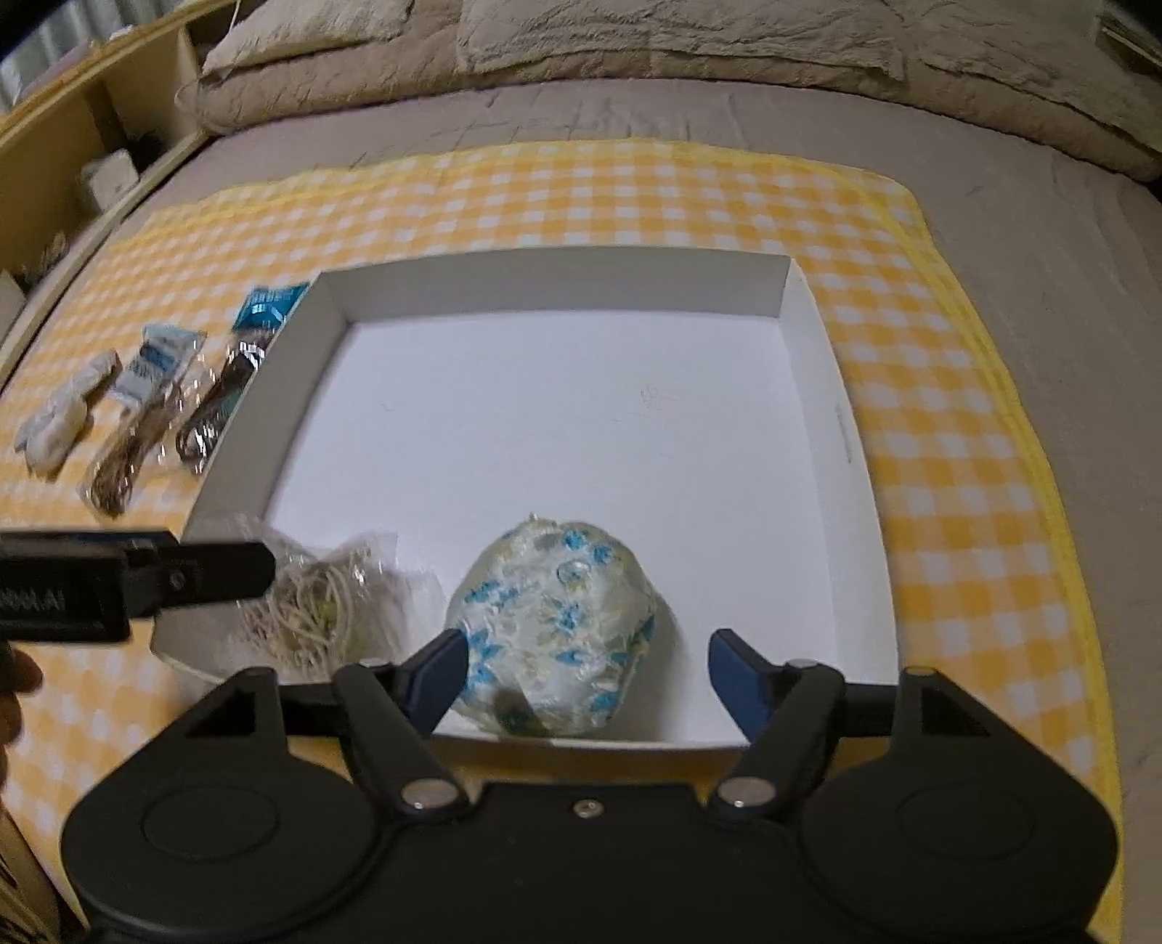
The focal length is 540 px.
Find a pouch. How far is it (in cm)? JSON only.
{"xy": [551, 624], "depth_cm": 17.0}
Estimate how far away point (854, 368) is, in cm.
31.5
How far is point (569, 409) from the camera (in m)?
0.300
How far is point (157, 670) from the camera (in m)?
0.229
